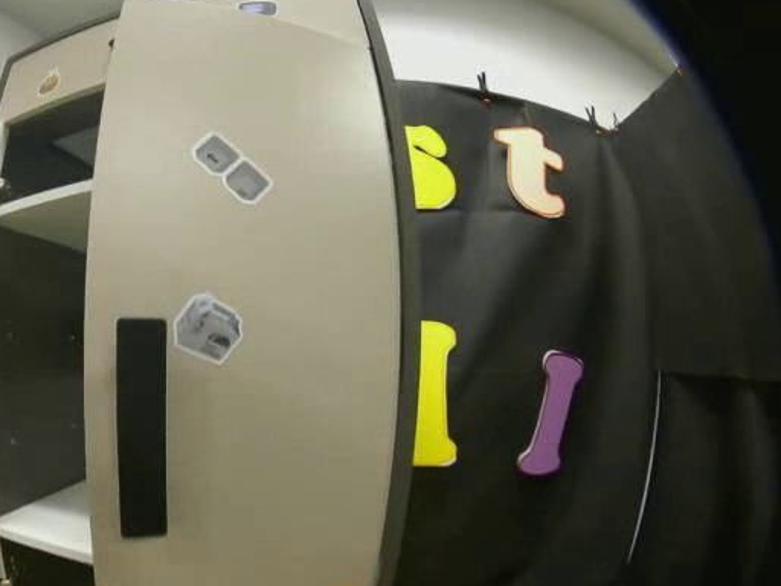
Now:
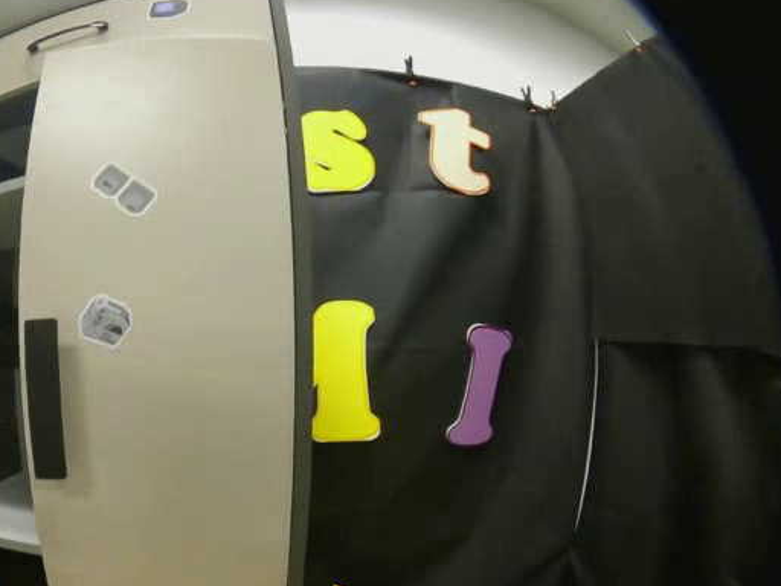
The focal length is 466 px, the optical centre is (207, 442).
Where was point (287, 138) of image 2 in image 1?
[389, 142]
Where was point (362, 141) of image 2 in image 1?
[442, 158]
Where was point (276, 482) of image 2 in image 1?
[373, 501]
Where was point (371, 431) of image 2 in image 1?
[448, 456]
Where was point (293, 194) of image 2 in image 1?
[399, 199]
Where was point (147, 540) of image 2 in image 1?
[233, 558]
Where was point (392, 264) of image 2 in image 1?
[473, 286]
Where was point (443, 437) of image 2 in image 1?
[514, 465]
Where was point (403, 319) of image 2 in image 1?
[483, 343]
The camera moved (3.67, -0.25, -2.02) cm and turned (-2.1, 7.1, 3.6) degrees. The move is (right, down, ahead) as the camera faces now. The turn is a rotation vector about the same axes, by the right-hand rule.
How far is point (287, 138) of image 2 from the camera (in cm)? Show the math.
Same point in image 1: (389, 142)
Lens distortion: too large to triangulate
Depth by eye ≈ 34.7 cm
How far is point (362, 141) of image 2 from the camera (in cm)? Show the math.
Same point in image 1: (442, 158)
Lens distortion: too large to triangulate
Depth by eye ≈ 74.9 cm
